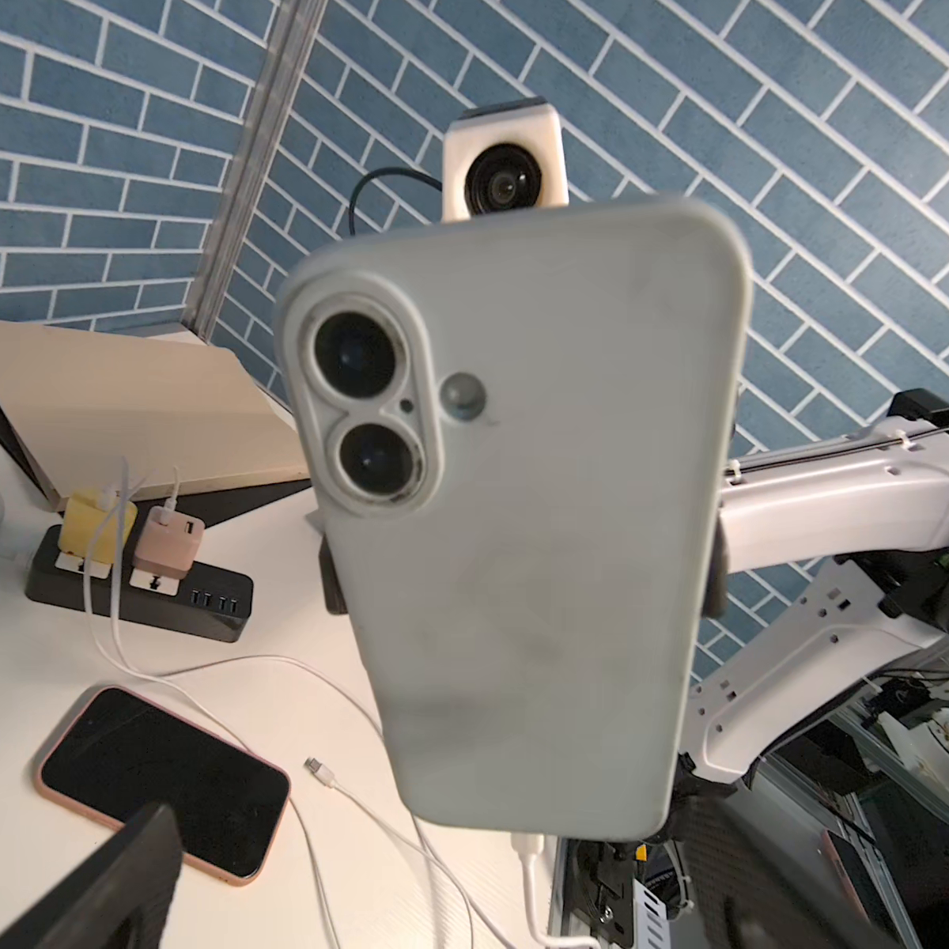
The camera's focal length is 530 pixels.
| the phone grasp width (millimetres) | 76 |
